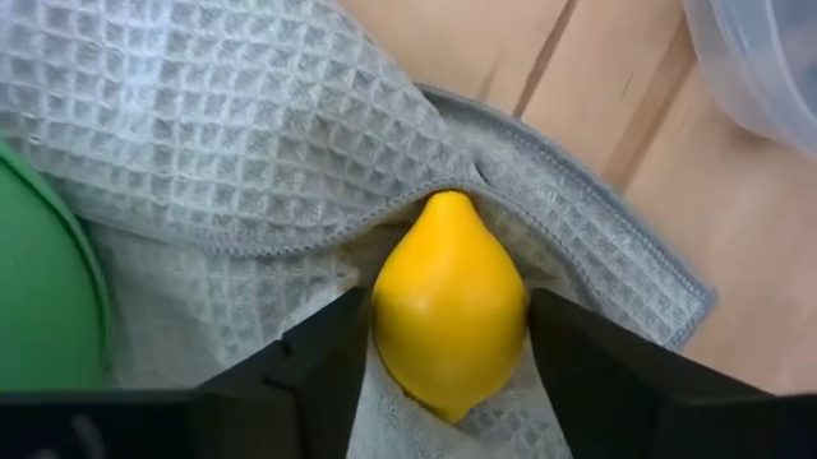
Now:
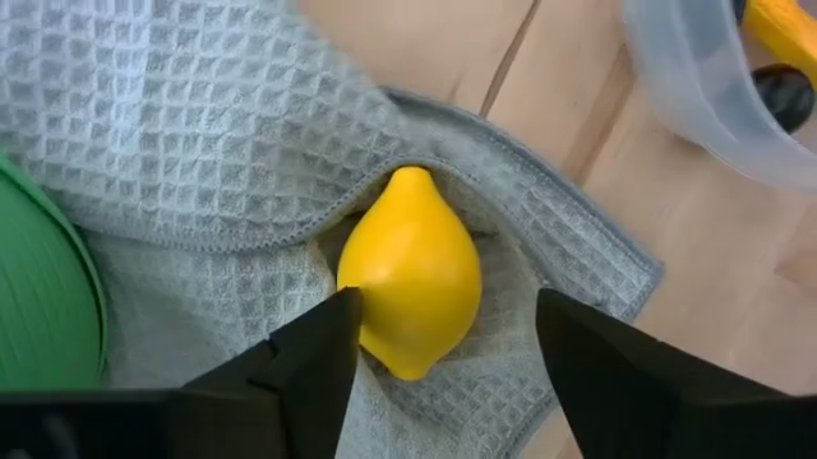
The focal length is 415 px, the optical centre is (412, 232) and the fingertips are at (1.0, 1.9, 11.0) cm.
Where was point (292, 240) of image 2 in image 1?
[316, 248]
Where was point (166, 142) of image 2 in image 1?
[182, 131]
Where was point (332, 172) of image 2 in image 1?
[363, 175]
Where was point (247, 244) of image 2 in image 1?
[266, 249]
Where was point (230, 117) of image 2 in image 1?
[255, 109]
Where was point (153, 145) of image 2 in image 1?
[168, 134]
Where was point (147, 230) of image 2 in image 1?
[157, 226]
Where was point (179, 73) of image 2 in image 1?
[200, 56]
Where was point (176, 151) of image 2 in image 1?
[193, 141]
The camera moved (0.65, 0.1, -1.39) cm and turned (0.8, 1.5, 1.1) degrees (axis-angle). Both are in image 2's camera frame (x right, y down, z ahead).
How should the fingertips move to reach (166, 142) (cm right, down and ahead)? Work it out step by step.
In image 1: (182, 131)
Lens distortion: small
Without the rotation = (182, 131) rotated by (-0.8, -1.5, -1.1) degrees = (166, 140)
Parallax in y = 140 − 142 = -2 px, too small to triangulate
Depth by eye ≈ 11.6 cm
Right of the camera = (x − centre x) × depth / focal length = (166 − 412) × 11.6 / 415 = -6.9 cm
Down from the camera = (y − centre y) × depth / focal length = (142 − 232) × 11.6 / 415 = -2.5 cm
From the fingertips = (right, down, depth) − fingertips = (-6.9, -2.5, 11.6) − (1.0, 1.9, 11.0) = (-7.9, -4.4, 0.6) cm
If I closed now, would that point be between the fingertips? no
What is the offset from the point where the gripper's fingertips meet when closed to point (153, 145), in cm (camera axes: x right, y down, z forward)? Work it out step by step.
In image 1: (168, 134)
Lens distortion: small
Without the rotation = (168, 134) rotated by (-0.8, -1.5, -1.1) degrees = (152, 143)
Parallax in y = 143 − 145 = -2 px, too small to triangulate
Depth by eye ≈ 11.6 cm
Right of the camera = (x − centre x) × depth / focal length = (153 − 412) × 11.6 / 415 = -7.2 cm
Down from the camera = (y − centre y) × depth / focal length = (145 − 232) × 11.6 / 415 = -2.4 cm
From the fingertips = (right, down, depth) − fingertips = (-7.2, -2.4, 11.6) − (1.0, 1.9, 11.0) = (-8.2, -4.3, 0.6) cm
If I closed now, would that point be between the fingertips? no
